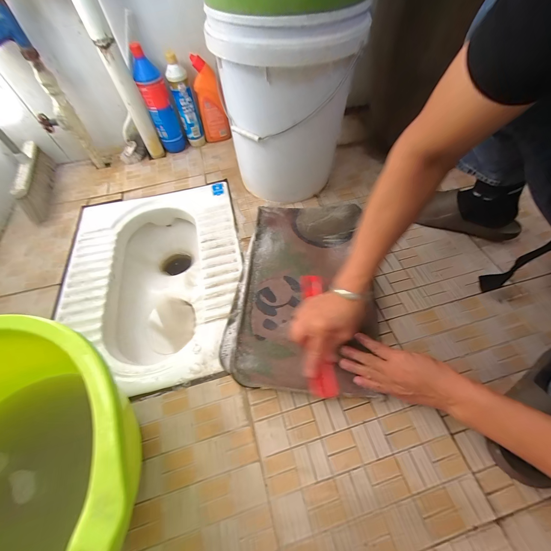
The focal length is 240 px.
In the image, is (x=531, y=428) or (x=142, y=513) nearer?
(x=531, y=428)

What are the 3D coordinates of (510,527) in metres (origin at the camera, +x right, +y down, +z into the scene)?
(0.307, 0.330, 0.312)

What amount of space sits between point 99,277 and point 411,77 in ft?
2.646

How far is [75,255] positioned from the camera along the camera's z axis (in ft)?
1.928

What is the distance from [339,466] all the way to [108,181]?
933mm

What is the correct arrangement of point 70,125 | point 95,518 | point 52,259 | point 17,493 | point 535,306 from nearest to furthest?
point 95,518
point 17,493
point 535,306
point 52,259
point 70,125

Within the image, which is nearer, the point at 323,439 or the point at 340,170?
the point at 323,439

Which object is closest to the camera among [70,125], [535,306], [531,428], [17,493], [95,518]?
[95,518]

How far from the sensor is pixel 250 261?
0.543m

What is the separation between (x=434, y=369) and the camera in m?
0.339

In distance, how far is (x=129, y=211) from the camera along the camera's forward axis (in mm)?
682

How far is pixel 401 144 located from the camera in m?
0.306

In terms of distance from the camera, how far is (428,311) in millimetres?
470

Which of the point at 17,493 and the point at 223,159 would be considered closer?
the point at 17,493

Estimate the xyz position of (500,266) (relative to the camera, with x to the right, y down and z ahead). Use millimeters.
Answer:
(477, -19, 505)

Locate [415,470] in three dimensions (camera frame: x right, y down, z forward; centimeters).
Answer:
(20.5, 28.7, 35.1)

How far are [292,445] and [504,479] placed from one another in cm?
29.9

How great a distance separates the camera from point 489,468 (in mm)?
345

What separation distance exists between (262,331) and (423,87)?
1.995 ft

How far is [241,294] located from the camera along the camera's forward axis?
503mm

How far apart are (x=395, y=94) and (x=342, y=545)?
0.819 metres

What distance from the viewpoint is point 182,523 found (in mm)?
326

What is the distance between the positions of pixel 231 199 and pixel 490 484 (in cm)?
74.6
